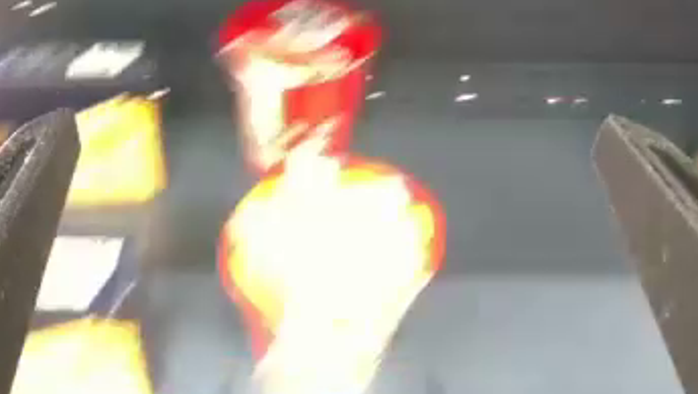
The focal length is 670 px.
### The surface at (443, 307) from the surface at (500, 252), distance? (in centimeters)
~6.2 cm

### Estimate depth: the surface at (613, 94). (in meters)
~0.546 m

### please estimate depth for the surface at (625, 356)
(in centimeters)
~41.9 cm

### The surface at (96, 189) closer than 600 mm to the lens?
yep

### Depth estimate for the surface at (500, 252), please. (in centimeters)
~45.7 cm

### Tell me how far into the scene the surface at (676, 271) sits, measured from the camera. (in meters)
~0.099 m

